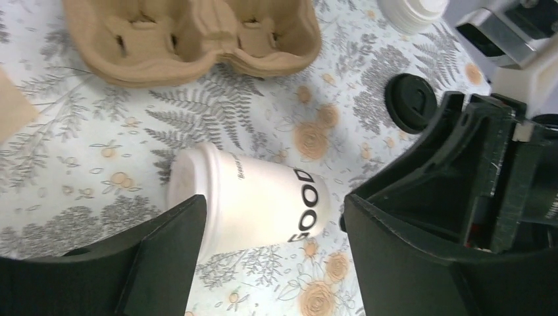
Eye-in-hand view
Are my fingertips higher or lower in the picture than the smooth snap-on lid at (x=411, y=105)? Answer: lower
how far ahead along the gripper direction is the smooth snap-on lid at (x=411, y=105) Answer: 8.7 inches
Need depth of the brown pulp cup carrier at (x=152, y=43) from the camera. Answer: 10.1 inches
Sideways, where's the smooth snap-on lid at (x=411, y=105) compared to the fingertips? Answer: right: 7.1 inches
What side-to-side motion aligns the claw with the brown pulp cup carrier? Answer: left: 4.5 inches
